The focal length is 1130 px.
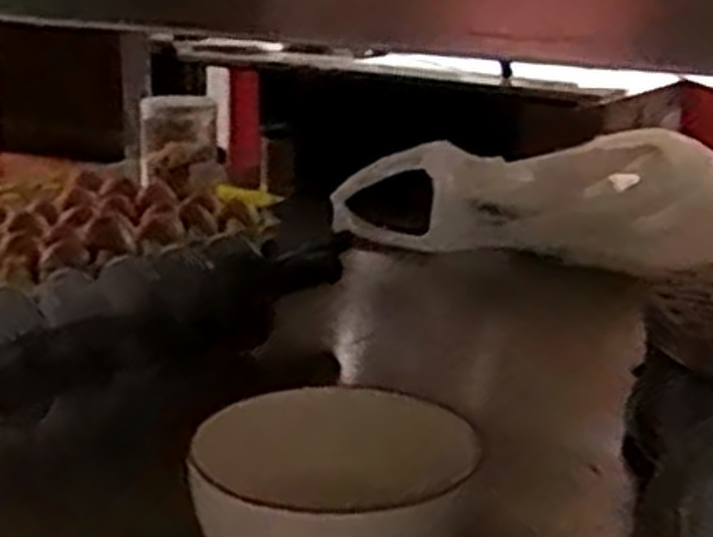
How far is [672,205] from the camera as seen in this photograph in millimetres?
1077

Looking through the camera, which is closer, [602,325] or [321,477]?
[321,477]

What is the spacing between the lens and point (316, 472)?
1.689 ft

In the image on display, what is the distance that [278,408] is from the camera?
0.565 m

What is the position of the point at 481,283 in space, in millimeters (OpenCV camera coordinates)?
(129, 15, 1164)

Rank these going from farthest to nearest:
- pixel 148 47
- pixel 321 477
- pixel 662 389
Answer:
pixel 148 47, pixel 662 389, pixel 321 477

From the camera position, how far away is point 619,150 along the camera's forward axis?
3.708 feet

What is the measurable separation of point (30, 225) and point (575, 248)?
1.684 ft

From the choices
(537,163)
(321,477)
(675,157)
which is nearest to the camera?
(321,477)

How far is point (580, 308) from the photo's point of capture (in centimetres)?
110.3

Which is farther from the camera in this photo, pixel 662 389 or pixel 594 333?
pixel 594 333

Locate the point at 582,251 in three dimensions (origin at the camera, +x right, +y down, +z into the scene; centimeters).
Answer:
(22.5, -1.6, 111.5)

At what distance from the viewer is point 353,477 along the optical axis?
52.1cm

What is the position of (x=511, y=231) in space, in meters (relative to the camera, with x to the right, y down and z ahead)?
(0.158, -0.037, 1.145)

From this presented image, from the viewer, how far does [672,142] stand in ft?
3.545

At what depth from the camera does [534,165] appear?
1211mm

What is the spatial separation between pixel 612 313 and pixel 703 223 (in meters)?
0.122

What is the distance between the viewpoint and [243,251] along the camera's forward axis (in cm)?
84.7

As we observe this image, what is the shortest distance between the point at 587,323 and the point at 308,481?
63.7 centimetres

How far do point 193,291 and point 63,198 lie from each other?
0.310 meters

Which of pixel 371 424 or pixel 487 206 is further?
pixel 487 206

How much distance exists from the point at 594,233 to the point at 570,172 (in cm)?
8.5

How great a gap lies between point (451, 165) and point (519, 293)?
19.6 cm
